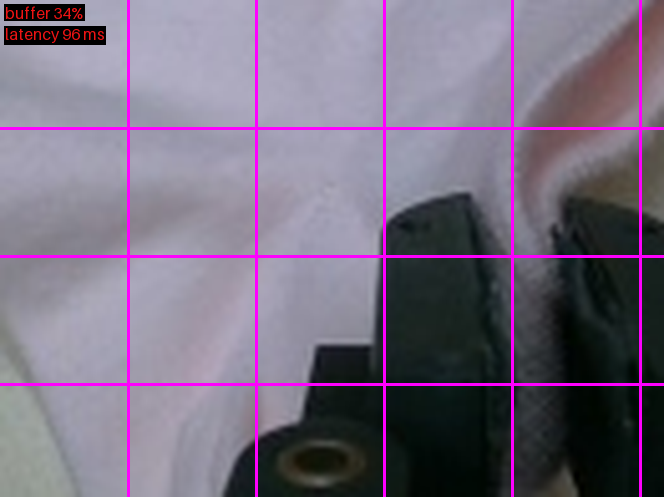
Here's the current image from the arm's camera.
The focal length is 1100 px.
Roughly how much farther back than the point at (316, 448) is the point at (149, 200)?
Approximately 4.6 cm.
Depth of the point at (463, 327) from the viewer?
Approximately 7.9 cm.
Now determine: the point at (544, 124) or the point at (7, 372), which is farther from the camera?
The point at (7, 372).
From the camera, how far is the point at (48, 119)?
Approximately 12.5 cm.
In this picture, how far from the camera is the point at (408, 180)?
Approximately 11.1 cm.
